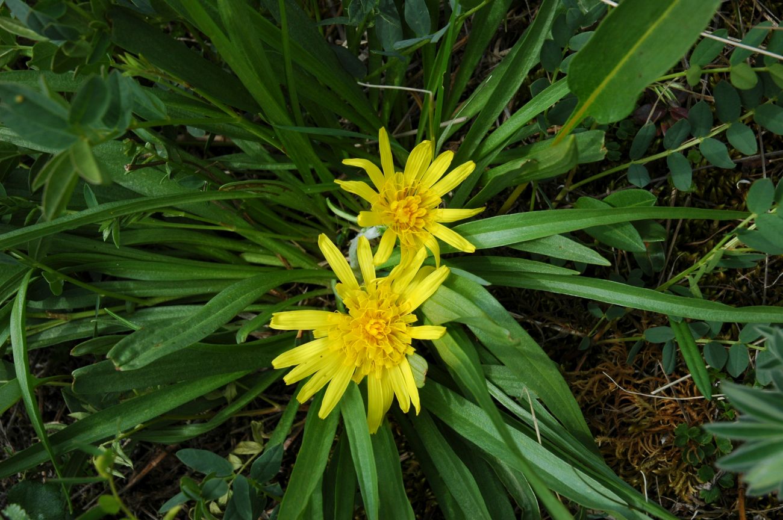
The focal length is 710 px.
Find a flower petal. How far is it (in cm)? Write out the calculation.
Location: (302, 320)
Edges: (269, 323), (333, 318)
Apparent size = √((333 − 269)² + (323 − 318)²) = 64 px
Real size ≈ 1.8 cm
Depth = focal length × real size ÷ apparent size = 710 × 1.8 ÷ 64 = 20.0 cm
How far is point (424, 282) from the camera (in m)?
0.197
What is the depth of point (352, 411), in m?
0.203
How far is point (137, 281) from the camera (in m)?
0.233
